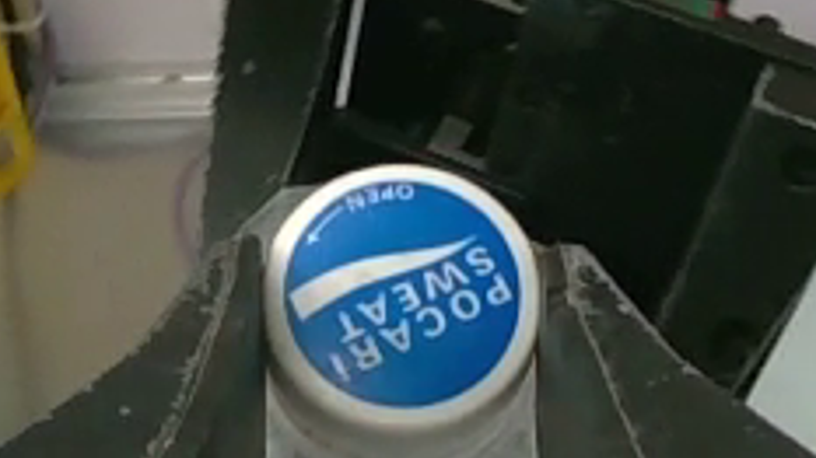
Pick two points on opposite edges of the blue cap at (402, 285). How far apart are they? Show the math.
True size ≈ 2.6 cm
Edge pixels: (402, 169), (402, 435)
Size in the image = 435 - 169 = 266 px
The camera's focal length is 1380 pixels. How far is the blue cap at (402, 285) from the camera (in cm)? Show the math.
Distance from the camera = focal length × true size / size in the image = 1380 × 2.6 / 266 = 13.5 cm
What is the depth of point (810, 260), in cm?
21.9
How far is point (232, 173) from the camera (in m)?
0.24
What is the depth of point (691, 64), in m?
0.23
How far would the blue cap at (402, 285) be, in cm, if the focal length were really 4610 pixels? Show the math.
Distance from the camera = focal length × true size / size in the image = 4610 × 2.6 / 266 = 45.1 cm
